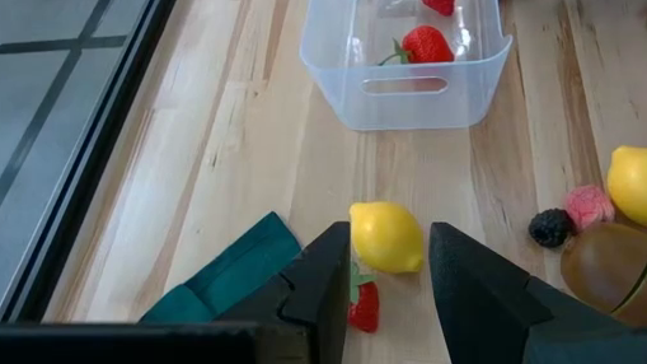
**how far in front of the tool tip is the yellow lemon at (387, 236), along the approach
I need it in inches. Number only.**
5.3

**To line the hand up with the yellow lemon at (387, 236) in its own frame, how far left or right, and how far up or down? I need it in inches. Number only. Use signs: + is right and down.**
(0.2, 2.8)

